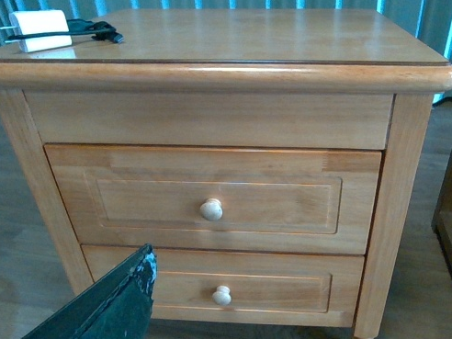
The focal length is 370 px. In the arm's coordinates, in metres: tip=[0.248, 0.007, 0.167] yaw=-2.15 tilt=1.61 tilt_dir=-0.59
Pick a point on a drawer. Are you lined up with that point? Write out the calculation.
Drawer: at (214, 197)
Going straight down, the gripper lands: below the picture
Gap right in the picture ~ -0.075 m
Gap up in the picture ~ 0.282 m
Picture right, in the arm's axes = (cos(yaw), sin(yaw)) = (cos(-2.15), sin(-2.15)) = (-0.547, -0.837)
Picture up, in the arm's axes = (-sin(yaw), cos(yaw)) = (0.837, -0.547)
Move = gap right * picture right + gap up * picture up = -0.075 * (-0.547, -0.837) + 0.282 * (0.837, -0.547) = (0.277, -0.091) m
New position = tip + move = (0.248, 0.007) + (0.277, -0.091) = (0.525, -0.084) m
Length of the move = sqrt(0.277**2 + (-0.091)**2) = 0.292 m
Lined up (within 0.02 m)? 0.292 >= 0.02, so no
